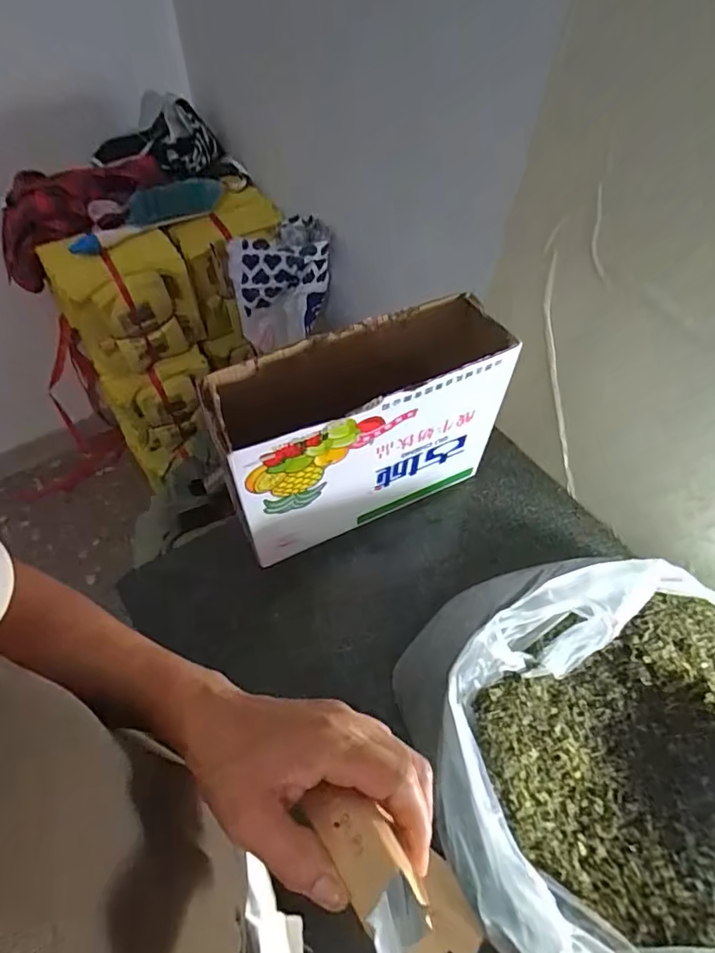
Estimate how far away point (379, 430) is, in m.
0.592
